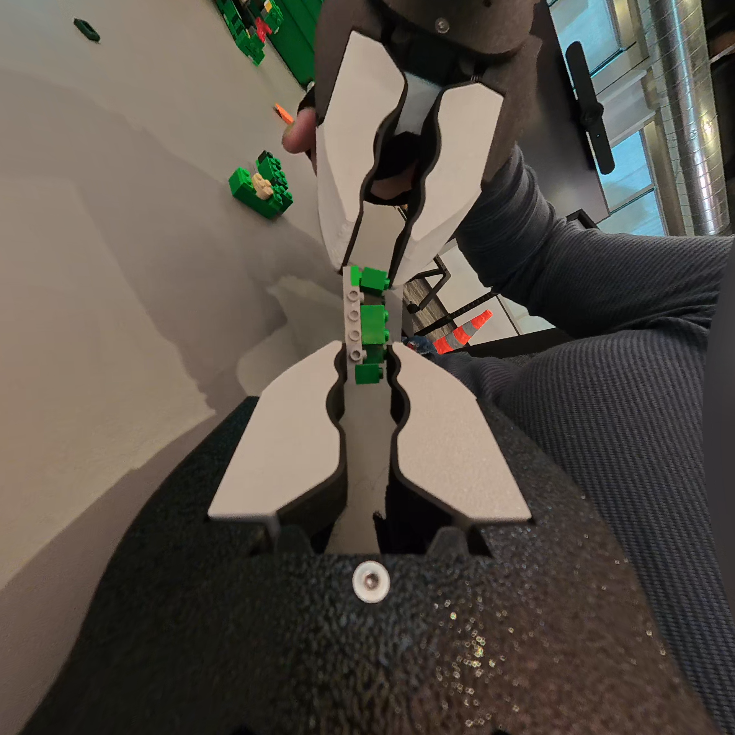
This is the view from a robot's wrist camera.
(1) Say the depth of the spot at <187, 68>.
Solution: 245 mm or so.
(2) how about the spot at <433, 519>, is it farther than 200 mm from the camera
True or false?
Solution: False.
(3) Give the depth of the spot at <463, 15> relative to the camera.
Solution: The depth is 124 mm.
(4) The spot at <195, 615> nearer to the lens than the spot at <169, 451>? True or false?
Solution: True.
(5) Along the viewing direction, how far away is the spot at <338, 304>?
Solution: The depth is 272 mm.
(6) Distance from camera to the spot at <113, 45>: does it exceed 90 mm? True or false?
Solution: True.
